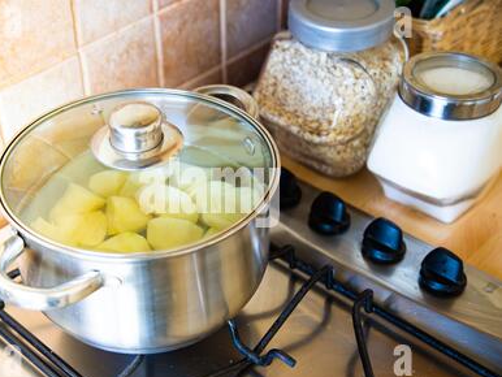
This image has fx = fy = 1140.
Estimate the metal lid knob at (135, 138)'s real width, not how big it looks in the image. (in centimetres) Around 7.9 centimetres
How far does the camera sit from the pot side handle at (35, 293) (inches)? Around 35.4 inches
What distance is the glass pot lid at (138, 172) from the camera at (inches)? Around 39.5 inches
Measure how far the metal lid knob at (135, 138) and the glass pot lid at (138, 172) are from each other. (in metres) Around 0.031 metres
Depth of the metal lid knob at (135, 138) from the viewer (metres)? Around 0.992 metres
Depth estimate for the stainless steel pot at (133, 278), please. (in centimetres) Around 91.9 centimetres
